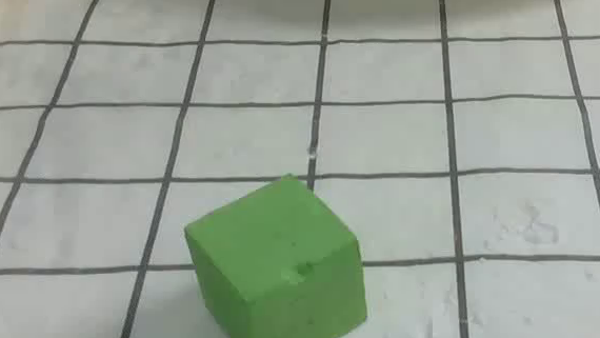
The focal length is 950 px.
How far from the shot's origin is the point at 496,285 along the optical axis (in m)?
0.28

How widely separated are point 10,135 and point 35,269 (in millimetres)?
72

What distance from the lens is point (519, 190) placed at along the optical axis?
31.4 cm

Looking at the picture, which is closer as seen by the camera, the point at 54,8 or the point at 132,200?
the point at 132,200

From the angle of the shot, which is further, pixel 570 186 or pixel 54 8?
pixel 54 8

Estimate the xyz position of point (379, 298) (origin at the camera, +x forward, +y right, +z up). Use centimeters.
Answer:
(28.5, 2.4, -3.9)

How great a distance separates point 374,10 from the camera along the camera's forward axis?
1.330ft

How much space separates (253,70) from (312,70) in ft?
0.08

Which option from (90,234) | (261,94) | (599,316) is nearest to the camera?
(599,316)

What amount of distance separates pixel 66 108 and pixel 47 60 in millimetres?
36

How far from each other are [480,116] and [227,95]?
96 mm

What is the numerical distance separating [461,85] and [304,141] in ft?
0.22

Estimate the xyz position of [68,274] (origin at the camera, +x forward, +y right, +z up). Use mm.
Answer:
(305, -70, -33)

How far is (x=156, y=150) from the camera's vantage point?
1.142 feet

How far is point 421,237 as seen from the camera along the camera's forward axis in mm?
302

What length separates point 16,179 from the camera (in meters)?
0.34

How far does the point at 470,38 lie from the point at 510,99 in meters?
0.04

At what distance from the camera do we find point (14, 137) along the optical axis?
0.36 m

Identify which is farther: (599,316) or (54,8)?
(54,8)

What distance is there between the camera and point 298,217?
261 millimetres

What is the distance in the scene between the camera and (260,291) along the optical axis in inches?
9.61

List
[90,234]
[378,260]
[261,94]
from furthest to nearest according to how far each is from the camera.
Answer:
[261,94] → [90,234] → [378,260]

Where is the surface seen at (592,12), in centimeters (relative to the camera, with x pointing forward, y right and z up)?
(39.1, 12.2, 6.6)
